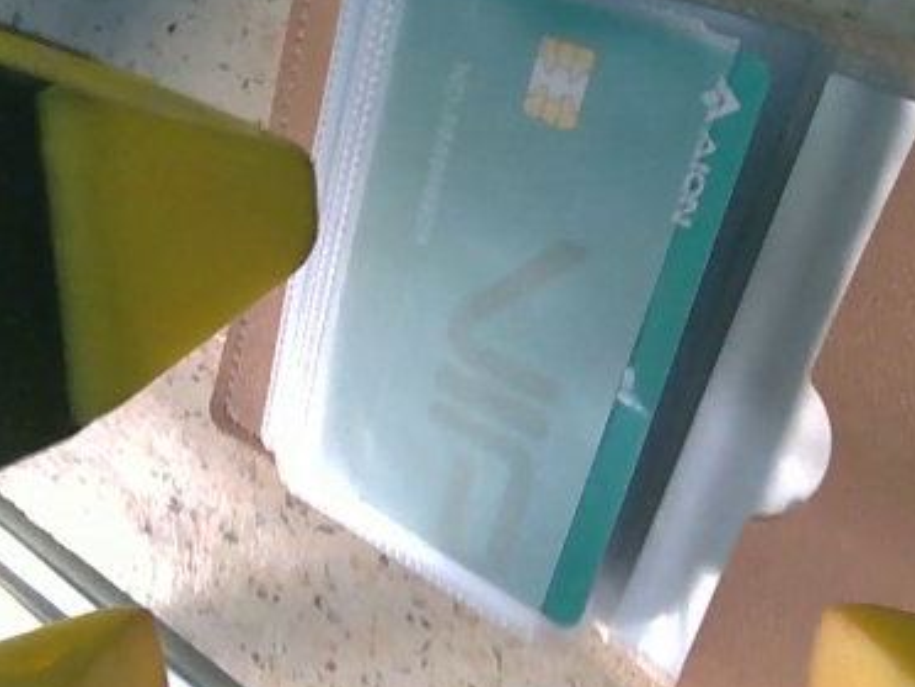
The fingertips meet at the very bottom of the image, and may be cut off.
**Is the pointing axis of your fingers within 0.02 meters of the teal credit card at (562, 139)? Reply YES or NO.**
NO.

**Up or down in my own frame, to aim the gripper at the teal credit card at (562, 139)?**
Up.

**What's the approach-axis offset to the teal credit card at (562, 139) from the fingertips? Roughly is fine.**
0.06 meters.

